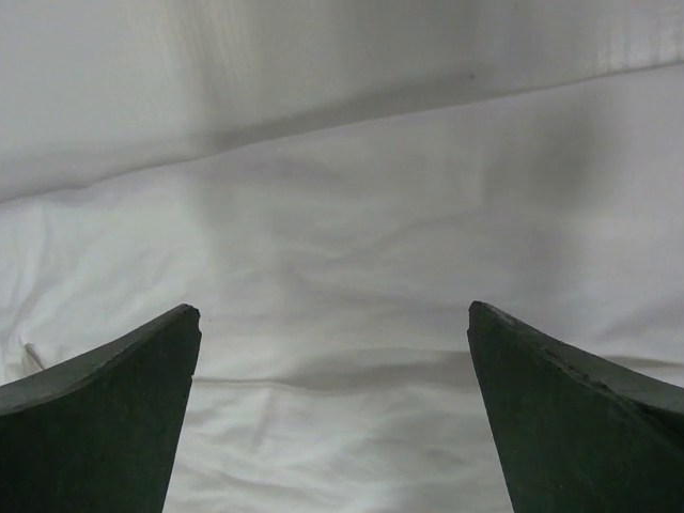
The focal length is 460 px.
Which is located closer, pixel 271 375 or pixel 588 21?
pixel 588 21

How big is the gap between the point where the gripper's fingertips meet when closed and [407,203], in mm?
56

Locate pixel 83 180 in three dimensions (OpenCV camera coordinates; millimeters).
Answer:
(-136, -40, 238)

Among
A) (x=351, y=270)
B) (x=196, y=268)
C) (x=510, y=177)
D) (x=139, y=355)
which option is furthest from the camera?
(x=196, y=268)

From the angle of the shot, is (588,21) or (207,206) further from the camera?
(207,206)

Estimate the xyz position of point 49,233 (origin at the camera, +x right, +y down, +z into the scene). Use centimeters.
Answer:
(-17.1, -1.3, 26.3)

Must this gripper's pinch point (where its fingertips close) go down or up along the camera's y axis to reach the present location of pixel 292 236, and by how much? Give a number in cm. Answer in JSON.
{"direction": "up", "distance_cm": 2.7}

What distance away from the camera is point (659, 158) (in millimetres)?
145

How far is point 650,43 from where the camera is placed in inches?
5.35

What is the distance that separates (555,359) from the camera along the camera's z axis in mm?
95

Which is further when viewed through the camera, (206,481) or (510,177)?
(206,481)

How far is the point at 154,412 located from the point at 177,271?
13.6cm

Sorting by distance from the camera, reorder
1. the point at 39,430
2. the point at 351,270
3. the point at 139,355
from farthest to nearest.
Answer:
the point at 351,270 → the point at 139,355 → the point at 39,430

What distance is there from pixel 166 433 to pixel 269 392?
0.128m

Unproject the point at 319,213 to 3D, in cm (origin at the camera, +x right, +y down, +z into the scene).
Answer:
(-1.0, -1.8, 19.5)

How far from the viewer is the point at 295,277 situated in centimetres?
21.1

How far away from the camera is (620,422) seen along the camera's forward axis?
7.1 cm

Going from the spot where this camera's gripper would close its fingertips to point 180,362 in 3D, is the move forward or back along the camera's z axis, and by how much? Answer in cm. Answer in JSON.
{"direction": "back", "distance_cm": 2.2}

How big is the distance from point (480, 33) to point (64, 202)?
226mm

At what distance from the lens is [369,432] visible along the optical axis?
0.226 m

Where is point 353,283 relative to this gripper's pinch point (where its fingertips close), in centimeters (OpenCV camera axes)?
(0.8, -0.6, 5.2)

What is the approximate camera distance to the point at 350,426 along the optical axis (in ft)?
0.753

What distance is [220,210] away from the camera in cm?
21.3

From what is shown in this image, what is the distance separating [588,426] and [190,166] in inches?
7.34

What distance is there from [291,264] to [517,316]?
0.098m

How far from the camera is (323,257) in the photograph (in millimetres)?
202

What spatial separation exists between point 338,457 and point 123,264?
0.156 metres
